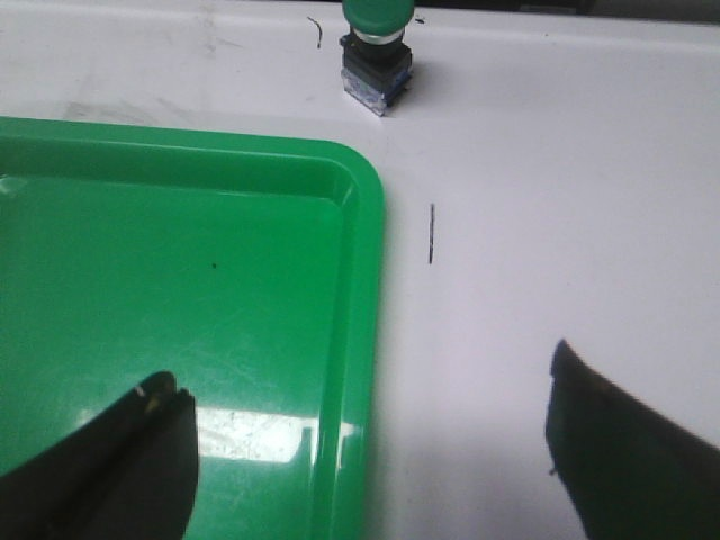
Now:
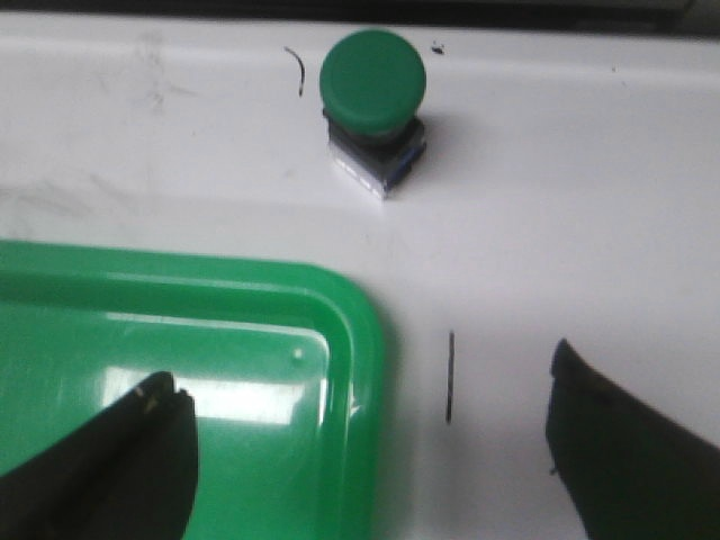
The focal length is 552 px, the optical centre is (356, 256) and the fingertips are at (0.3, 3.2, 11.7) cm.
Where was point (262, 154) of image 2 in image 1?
[289, 86]
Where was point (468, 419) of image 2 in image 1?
[446, 262]
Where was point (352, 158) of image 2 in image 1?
[359, 76]
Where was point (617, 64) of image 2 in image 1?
[549, 32]
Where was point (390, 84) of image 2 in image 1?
[390, 6]
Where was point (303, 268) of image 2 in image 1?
[323, 142]
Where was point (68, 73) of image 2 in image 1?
[142, 30]
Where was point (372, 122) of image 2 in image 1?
[379, 27]
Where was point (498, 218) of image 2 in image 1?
[467, 130]
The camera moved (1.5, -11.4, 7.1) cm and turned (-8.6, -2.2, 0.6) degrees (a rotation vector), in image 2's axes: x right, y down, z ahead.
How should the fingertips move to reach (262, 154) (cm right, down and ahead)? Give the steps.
Match in image 1: (289, 86)
Lens distortion: small
Without the rotation = (289, 86) rotated by (8.6, 2.2, -0.6) degrees = (305, -8)
Shift in y = -8 - 154 = -162 px
Pixels from centre = -8 - 256 = -264 px
Depth = (focal length · move down - pixels from centre · move ahead) / shift = (552 · (-11.4) - (-264) · 7.1) / (-162) = (-6292.8 - (-1874.4)) / (-162) = -4418.4 / (-162) = 27.3 cm
Right of the camera = (x - centre x) · depth / focal length = (262 - 356) · 27.3 / 552 = -4.6 cm
Down from the camera = (y - centre y) · depth / focal length = (154 - 256) · 27.3 / 552 = -5.0 cm
From the fingertips = (right, down, depth) - fingertips = (-4.6, -5.0, 27.3) - (0.3, 3.2, 11.7) = (-4.9, -8.2, 15.6) cm
If I closed now, would that point be between the fingertips? no
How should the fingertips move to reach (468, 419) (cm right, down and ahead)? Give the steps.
Match in image 1: (446, 262)
Lens distortion: small
Without the rotation = (446, 262) rotated by (8.6, 2.2, -0.6) degrees = (469, 177)
Shift in y = 177 - 419 = -242 px
Pixels from centre = 177 - 256 = -79 px
Depth = (focal length · move down - pixels from centre · move ahead) / shift = (552 · (-11.4) - (-79) · 7.1) / (-242) = (-6292.8 - (-560.9)) / (-242) = -5731.9 / (-242) = 23.7 cm
Right of the camera = (x - centre x) · depth / focal length = (468 - 356) · 23.7 / 552 = 4.8 cm
Down from the camera = (y - centre y) · depth / focal length = (419 - 256) · 23.7 / 552 = 7.0 cm
From the fingertips = (right, down, depth) - fingertips = (4.8, 7.0, 23.7) - (0.3, 3.2, 11.7) = (4.5, 3.8, 12.0) cm
If I closed now, would that point be between the fingertips? no
